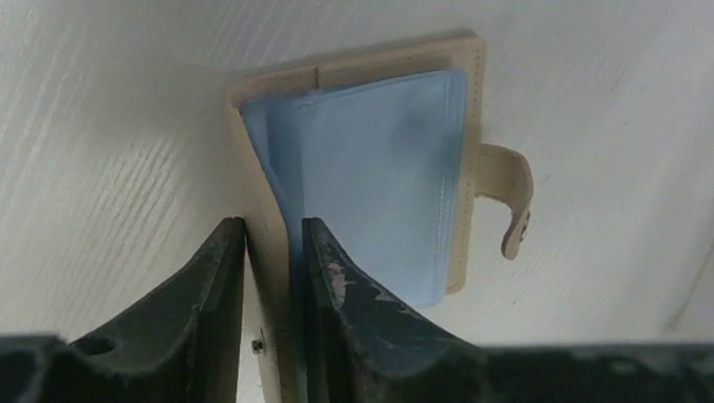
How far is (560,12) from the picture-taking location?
0.663 ft

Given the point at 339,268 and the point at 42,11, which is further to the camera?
the point at 42,11

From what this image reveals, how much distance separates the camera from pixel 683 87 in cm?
24.8

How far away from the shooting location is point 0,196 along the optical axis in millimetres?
149

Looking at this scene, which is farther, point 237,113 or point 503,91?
point 503,91

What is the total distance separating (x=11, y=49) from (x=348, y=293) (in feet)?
0.344

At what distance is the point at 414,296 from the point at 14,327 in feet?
0.452

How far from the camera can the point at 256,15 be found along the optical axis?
156 millimetres

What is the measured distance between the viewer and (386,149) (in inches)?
7.42

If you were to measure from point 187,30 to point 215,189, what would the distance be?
0.166 feet

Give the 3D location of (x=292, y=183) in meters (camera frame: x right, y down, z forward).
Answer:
(-0.020, -0.006, 0.178)

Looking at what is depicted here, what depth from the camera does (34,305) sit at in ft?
0.557

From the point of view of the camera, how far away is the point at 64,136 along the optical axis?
0.149 metres

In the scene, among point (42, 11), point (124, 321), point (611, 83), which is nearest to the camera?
point (124, 321)

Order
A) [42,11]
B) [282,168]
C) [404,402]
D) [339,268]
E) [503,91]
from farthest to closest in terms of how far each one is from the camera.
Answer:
[503,91], [282,168], [42,11], [339,268], [404,402]

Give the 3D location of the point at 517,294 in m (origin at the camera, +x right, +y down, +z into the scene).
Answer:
(0.068, 0.040, 0.269)

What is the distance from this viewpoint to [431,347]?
0.246 feet

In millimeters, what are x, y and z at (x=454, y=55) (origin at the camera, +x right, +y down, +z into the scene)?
(30, -47, 191)

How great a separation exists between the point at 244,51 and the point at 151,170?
0.044m

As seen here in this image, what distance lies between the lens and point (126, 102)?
0.152 m

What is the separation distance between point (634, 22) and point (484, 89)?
6.3 cm

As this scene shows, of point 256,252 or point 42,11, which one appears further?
point 256,252

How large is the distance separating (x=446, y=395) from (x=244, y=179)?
0.481ft
